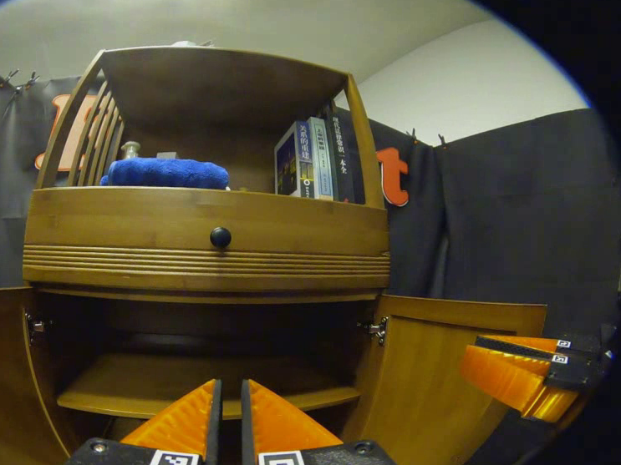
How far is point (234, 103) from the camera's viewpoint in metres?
0.60

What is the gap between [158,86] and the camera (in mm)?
478

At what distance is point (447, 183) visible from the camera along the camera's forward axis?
1.04m

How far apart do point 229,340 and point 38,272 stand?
506 mm

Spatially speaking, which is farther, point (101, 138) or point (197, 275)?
point (101, 138)

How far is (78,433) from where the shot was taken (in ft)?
0.62

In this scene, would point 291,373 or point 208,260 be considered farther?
point 291,373

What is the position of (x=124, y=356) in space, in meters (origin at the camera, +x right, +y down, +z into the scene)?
(-0.408, 0.322, 0.435)

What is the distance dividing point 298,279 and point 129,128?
2.249ft

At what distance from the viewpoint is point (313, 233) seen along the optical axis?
35.9 centimetres

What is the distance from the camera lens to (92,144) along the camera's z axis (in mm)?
410

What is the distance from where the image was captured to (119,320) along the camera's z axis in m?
0.50

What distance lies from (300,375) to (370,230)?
36.1 centimetres

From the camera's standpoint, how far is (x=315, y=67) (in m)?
0.49

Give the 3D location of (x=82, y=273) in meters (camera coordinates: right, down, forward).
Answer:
(-0.268, 0.051, 0.229)

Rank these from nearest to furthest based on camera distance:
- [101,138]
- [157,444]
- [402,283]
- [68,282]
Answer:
[157,444] → [68,282] → [101,138] → [402,283]

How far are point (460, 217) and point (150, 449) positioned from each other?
115.7 cm
